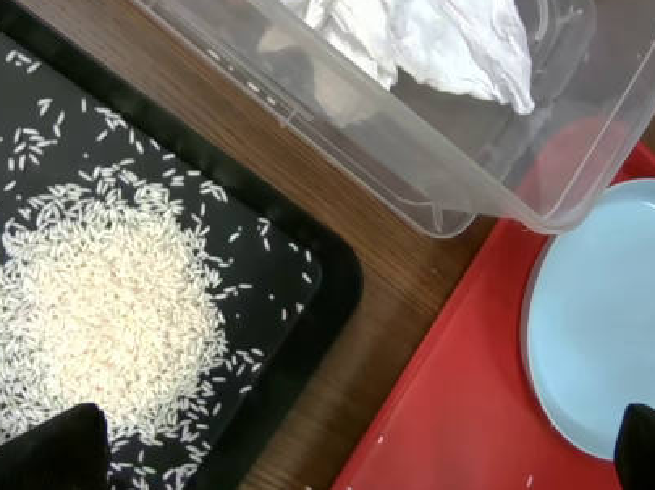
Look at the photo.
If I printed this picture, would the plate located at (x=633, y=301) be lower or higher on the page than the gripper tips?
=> Higher.
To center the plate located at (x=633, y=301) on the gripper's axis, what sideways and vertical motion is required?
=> Right by 7.2 inches / down by 4.7 inches.
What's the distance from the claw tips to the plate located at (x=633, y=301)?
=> 12.7 inches.
